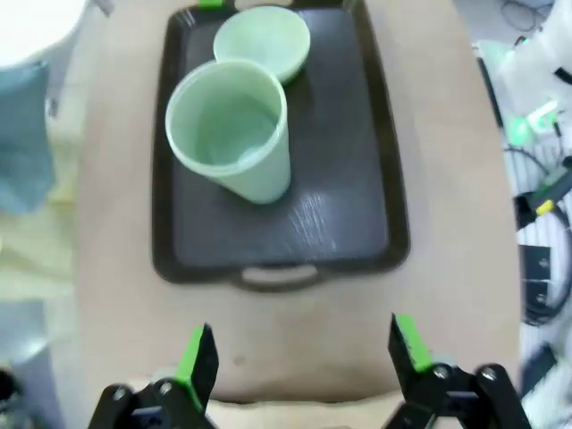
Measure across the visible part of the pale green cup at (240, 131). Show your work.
Physical size: about 8.5 cm
Edges: (167, 136), (288, 129)
Apparent size = sqrt((288 - 167)^2 + (136 - 129)^2) = 121 px
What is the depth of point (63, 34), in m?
0.489
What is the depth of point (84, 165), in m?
0.404
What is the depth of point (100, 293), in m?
0.377
